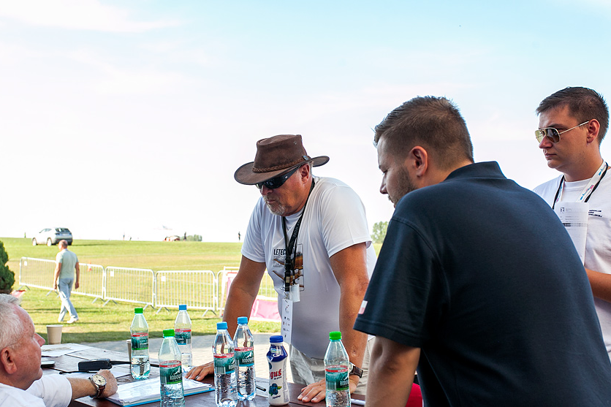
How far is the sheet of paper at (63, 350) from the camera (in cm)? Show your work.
Edges: (41, 350), (91, 347)
Physical span ≈ 39.4 cm
Apparent span = √((91 - 41)² + (350 - 347)²) = 50 px
Focal length ≈ 580 px
Depth = focal length · physical span / apparent span = 580 · 39.4 / 50 = 457.0 cm
